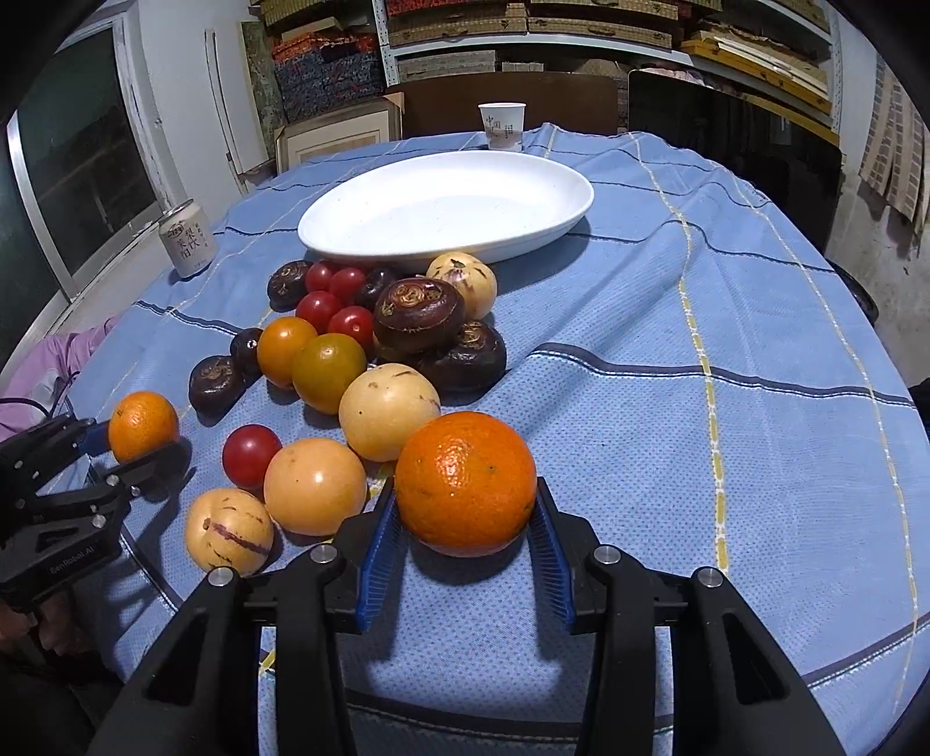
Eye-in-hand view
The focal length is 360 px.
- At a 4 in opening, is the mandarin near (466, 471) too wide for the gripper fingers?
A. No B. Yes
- A
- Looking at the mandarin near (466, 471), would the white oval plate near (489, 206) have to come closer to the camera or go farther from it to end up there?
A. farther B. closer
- B
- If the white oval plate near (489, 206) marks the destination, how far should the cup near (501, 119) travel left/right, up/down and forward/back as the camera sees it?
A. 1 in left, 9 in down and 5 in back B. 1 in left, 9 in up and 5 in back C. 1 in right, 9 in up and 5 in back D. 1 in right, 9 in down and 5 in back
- A
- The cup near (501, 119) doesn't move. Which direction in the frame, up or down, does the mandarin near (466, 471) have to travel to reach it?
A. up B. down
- A
